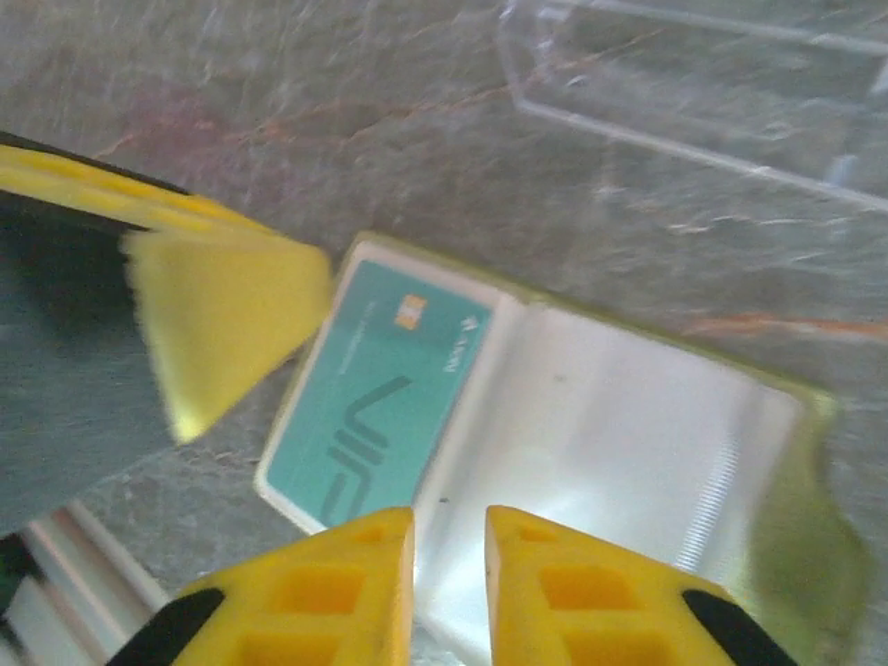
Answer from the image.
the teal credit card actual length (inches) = 3.4
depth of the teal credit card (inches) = 7.0
